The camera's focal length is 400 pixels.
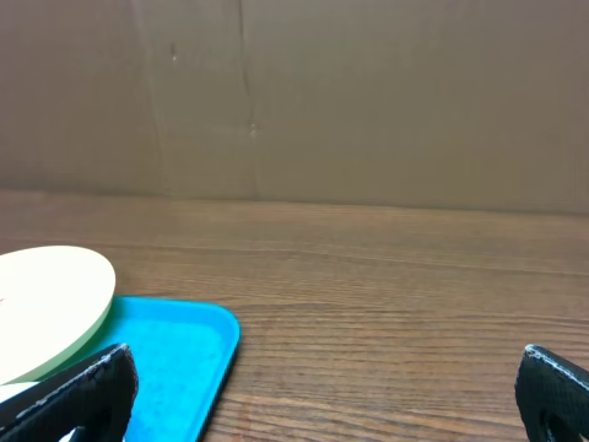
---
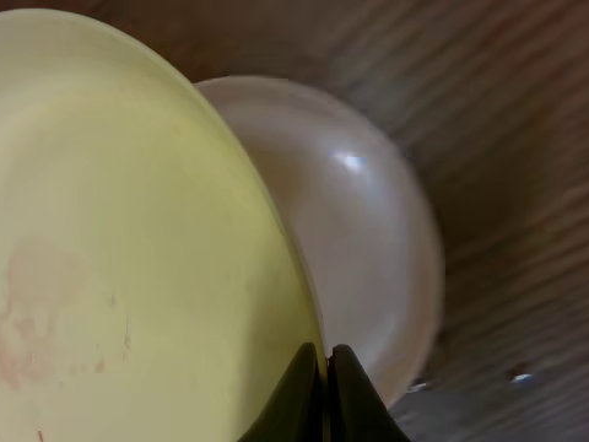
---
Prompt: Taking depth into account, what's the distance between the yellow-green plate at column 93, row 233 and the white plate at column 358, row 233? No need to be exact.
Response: 12 cm.

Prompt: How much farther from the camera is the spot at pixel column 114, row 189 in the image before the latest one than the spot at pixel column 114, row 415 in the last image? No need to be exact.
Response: 57 cm.

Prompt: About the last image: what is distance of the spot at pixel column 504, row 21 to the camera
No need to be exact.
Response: 17 cm.

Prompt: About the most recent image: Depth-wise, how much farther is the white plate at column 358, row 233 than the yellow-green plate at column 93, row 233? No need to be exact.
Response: 8 cm.

